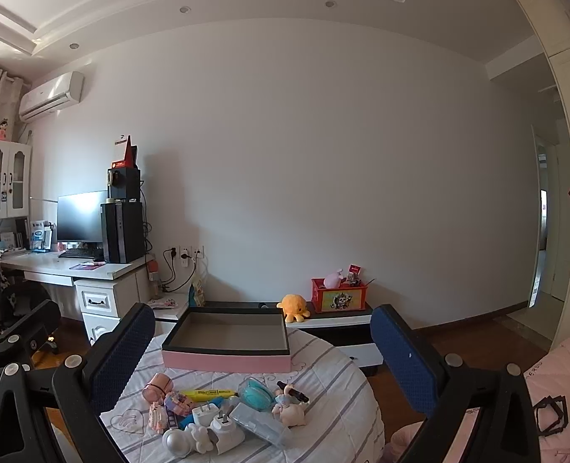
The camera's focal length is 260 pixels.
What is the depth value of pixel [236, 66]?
approximately 1.59 m

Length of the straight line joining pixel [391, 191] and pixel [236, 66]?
approximately 1.44 m

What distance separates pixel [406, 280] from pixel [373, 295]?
approximately 0.30 m

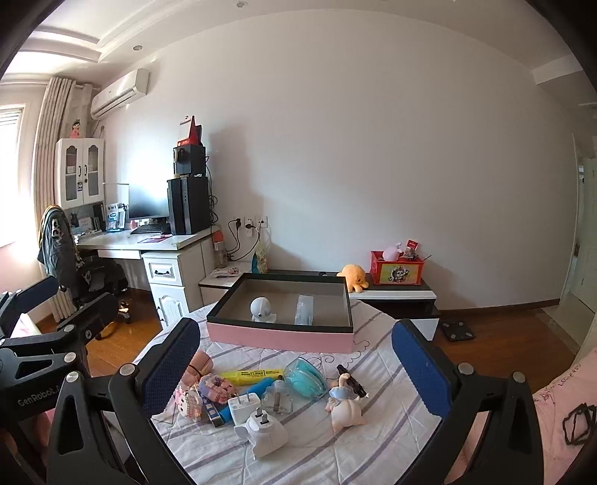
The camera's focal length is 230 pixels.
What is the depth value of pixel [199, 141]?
approximately 1.34 m

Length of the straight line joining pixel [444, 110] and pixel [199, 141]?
approximately 1.79 m

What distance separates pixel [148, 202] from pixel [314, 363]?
approximately 1.75 m

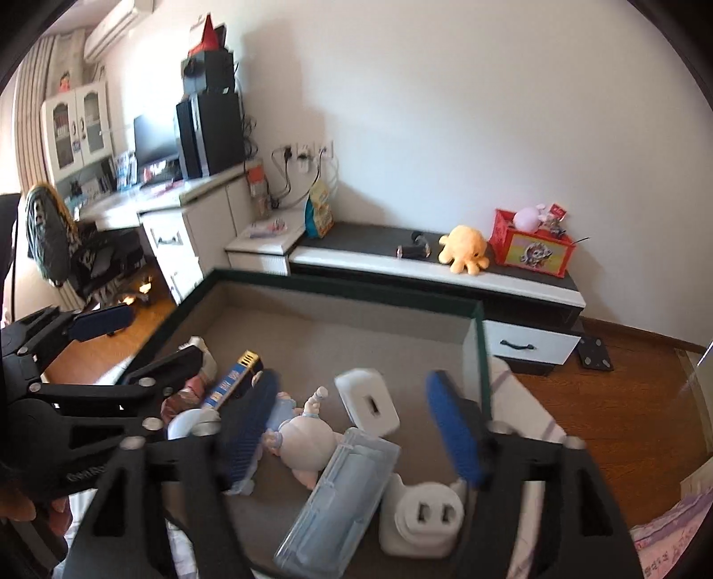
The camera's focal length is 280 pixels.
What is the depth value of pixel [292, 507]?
approximately 0.15 m

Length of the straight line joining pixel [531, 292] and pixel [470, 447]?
approximately 0.97 m

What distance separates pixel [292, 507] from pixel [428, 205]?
approximately 1.18 m

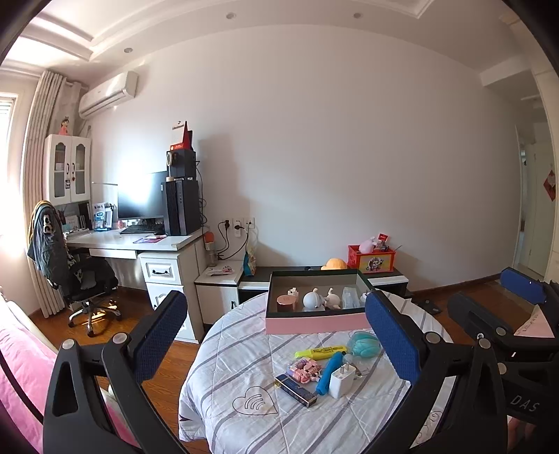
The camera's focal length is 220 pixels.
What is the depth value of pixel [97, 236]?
approximately 1.38 m

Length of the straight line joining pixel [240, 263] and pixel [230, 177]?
approximately 0.65 m

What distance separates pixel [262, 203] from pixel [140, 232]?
approximately 1.00 m

